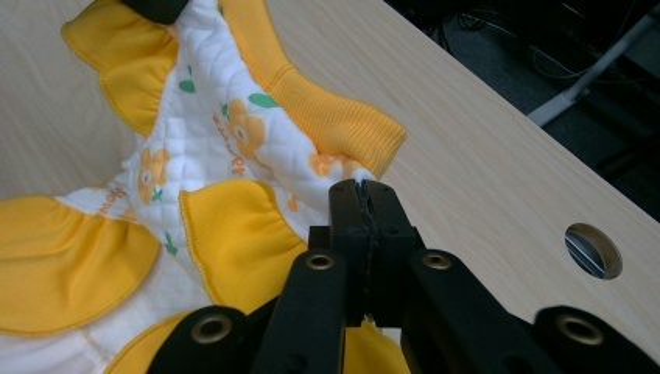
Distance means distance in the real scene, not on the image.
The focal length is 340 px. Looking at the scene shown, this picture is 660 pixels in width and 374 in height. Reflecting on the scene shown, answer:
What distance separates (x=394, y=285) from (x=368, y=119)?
0.153 ft

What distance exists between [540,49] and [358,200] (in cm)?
183.3

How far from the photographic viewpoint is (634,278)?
27.5cm

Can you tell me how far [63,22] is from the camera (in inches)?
12.44

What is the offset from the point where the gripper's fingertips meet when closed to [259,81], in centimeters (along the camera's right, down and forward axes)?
(-3.6, -4.7, 1.7)

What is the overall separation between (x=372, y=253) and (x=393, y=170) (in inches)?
8.65

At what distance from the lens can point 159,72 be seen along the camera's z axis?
0.166 m

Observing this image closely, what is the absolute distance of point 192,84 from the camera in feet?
0.498

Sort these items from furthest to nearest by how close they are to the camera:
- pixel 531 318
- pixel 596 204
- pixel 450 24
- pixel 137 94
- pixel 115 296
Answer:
1. pixel 450 24
2. pixel 596 204
3. pixel 531 318
4. pixel 115 296
5. pixel 137 94

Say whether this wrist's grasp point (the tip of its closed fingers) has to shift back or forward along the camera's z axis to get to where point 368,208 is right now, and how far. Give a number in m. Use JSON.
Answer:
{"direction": "back", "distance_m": 0.025}

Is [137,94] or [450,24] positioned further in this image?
[450,24]

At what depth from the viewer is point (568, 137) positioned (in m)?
1.284

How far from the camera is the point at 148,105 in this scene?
16.9cm

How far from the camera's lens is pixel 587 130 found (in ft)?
4.340

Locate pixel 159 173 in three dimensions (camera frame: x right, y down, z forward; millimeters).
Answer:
(-79, -6, 158)

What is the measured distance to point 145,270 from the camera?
20.9cm

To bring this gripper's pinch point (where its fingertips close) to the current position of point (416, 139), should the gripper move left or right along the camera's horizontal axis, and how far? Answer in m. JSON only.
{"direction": "right", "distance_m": 0.071}

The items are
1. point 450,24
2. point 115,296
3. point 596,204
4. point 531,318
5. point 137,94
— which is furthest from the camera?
point 450,24

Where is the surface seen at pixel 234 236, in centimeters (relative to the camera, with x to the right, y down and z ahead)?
(-3.1, 1.6, 11.2)

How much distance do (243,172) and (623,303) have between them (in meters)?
0.307

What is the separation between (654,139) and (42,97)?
180.5 cm

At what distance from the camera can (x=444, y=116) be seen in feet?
1.096

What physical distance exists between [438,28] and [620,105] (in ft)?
2.805

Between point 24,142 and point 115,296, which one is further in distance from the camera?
point 24,142

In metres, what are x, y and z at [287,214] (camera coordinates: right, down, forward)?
(-0.014, 0.009, 0.113)

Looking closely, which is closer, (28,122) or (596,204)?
(28,122)

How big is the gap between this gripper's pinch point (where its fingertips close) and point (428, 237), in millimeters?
168
